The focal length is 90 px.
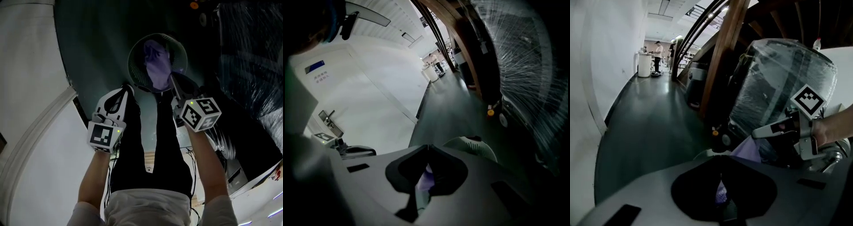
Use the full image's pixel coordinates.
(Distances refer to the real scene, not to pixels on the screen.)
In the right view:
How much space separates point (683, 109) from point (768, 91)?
3.733 feet

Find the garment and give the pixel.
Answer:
(744, 148)

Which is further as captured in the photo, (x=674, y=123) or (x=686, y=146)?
(x=674, y=123)

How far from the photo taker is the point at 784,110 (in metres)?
0.427

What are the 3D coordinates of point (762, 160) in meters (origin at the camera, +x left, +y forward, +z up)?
(-0.412, 0.573, -0.386)

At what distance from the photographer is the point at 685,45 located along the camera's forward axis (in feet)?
5.481

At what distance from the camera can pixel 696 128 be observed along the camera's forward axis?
1.008 m

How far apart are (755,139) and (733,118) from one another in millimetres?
546

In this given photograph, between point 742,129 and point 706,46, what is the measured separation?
1335 mm

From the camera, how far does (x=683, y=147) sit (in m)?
0.747

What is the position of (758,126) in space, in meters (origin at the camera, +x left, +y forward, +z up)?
(-0.336, 0.569, -0.099)

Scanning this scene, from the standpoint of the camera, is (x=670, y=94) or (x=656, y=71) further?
(x=656, y=71)

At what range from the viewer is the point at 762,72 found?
500 millimetres

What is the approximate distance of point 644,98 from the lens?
1276mm

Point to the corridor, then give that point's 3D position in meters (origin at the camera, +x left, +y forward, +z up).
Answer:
[646,113], at (0.851, 1.007, 0.003)

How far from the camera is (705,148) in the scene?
0.793 metres

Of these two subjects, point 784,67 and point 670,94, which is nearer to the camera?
point 784,67

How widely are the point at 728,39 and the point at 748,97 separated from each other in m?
0.638

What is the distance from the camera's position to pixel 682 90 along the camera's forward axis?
6.392 ft
